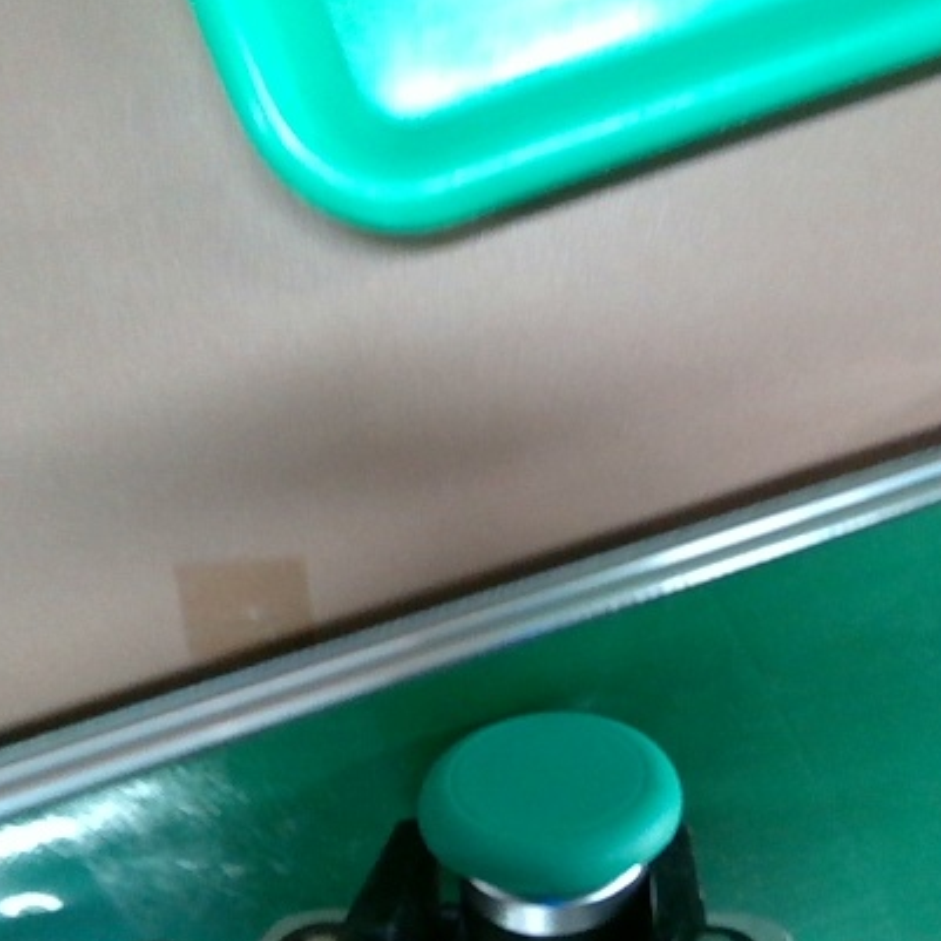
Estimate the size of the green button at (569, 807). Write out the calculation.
Actual size ≈ 3.9 cm
Endpoints: (418, 807), (681, 807)
Size in the image = 681 - 418 = 263 px
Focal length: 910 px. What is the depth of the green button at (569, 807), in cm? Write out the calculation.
Depth = focal length × actual size / size in the image = 910 × 3.9 / 263 = 13.5 cm
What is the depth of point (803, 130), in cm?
20.1
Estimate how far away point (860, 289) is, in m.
0.213
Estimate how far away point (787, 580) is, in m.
0.156
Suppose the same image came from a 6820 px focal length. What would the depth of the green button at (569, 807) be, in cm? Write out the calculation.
Depth = focal length × actual size / size in the image = 6820 × 3.9 / 263 = 101.1 cm
